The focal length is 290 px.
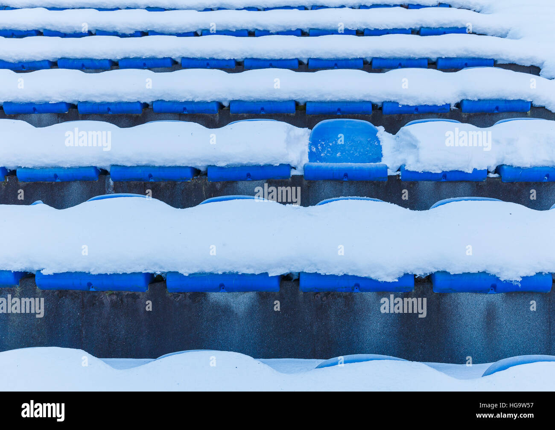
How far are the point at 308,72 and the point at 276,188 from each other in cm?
123

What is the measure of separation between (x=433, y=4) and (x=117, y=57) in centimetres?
433

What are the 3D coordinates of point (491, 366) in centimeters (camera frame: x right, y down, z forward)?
(120, 85, 164)

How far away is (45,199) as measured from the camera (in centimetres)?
232

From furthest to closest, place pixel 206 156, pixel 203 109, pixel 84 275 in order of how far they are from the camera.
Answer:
pixel 203 109, pixel 206 156, pixel 84 275

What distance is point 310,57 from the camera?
304 centimetres

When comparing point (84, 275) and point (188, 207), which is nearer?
point (84, 275)

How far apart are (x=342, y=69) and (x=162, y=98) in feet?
5.80

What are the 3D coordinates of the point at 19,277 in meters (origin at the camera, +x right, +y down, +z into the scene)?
(-1.62, 0.39, 1.85)

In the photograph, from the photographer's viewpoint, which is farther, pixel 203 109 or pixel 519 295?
pixel 203 109

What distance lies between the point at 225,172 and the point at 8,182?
1756 millimetres

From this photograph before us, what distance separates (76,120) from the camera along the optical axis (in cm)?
257

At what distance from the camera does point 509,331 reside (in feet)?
6.24

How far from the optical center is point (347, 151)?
2.36m

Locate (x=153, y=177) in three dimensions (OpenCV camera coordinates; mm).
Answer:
(-946, -285, 2240)

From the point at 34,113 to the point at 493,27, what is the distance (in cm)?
509

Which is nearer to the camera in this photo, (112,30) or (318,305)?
(318,305)

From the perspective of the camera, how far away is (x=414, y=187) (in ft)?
7.32

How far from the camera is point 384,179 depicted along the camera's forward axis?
86.9 inches

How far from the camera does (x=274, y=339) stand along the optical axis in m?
1.93

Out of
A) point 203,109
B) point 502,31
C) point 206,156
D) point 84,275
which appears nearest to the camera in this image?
point 84,275

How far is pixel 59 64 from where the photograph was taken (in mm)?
3131
